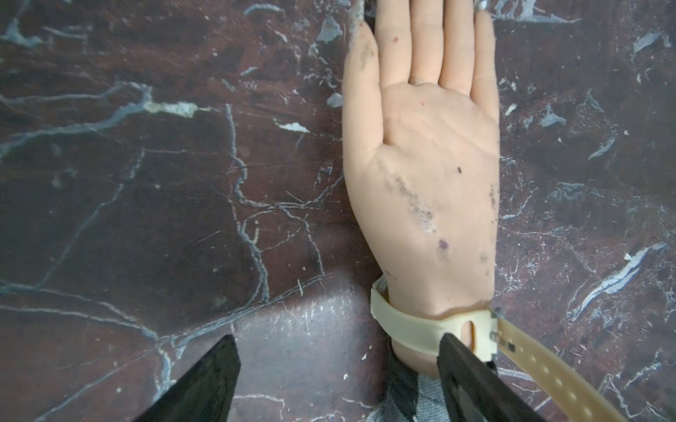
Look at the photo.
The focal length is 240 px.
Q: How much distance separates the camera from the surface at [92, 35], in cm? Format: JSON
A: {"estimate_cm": 9.6}
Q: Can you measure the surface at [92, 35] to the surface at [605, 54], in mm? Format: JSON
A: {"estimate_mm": 313}
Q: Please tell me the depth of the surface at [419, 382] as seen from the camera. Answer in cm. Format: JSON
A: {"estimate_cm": 11.4}
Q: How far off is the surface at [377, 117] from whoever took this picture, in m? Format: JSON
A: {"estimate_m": 0.094}
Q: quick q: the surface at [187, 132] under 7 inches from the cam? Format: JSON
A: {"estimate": true}
